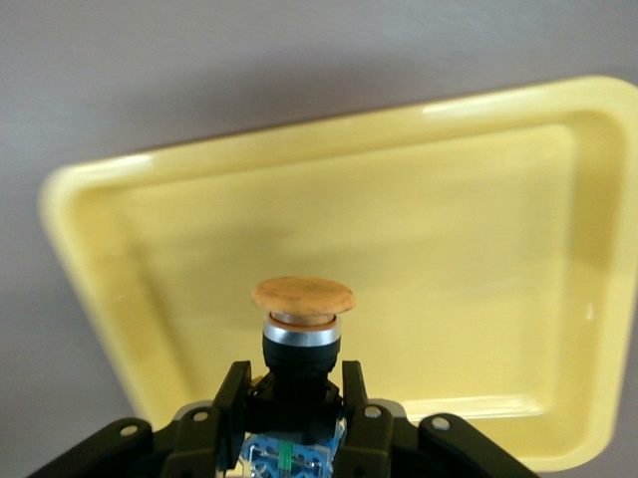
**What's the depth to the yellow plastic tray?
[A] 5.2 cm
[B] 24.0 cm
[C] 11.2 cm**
B

